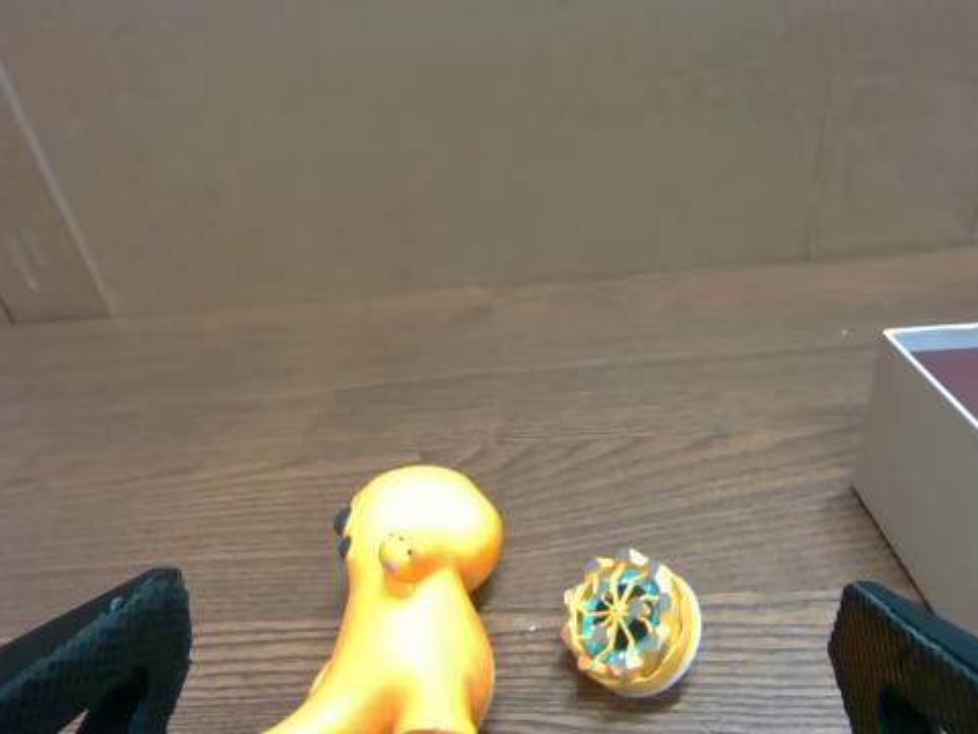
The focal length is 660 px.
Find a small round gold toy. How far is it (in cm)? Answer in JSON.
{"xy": [632, 628], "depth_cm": 24.6}
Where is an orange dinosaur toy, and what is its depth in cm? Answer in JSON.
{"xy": [406, 675], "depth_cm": 20.3}
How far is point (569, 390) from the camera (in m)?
0.446
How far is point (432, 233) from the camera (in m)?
0.589
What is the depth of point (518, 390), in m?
0.453
